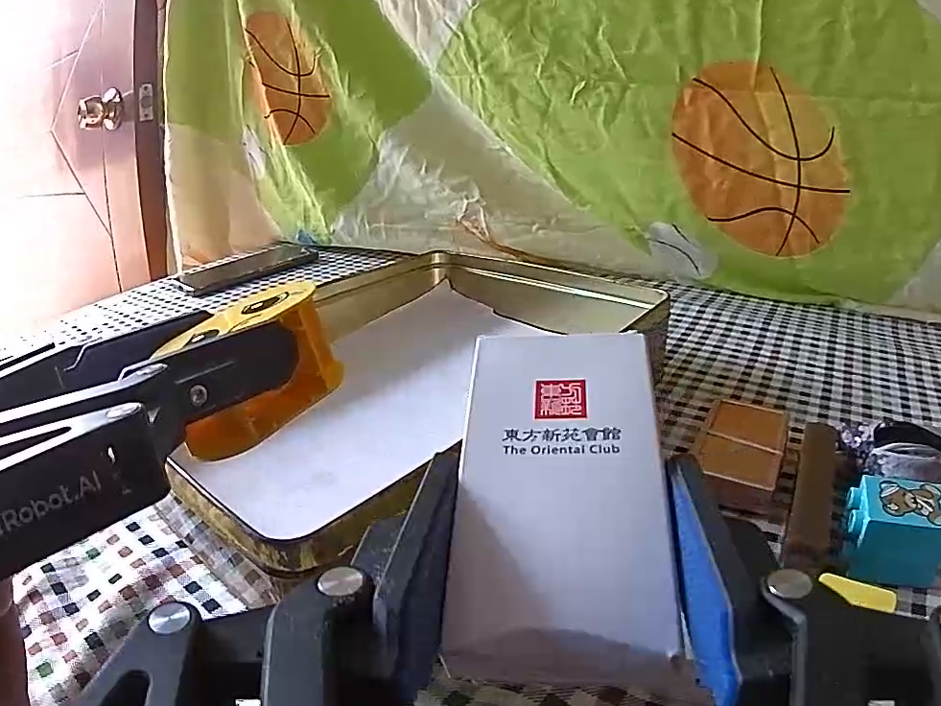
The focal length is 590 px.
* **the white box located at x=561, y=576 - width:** 3.9 cm
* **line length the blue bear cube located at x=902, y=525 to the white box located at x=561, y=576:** 15.4 cm
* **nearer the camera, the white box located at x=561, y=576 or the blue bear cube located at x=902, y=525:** the white box
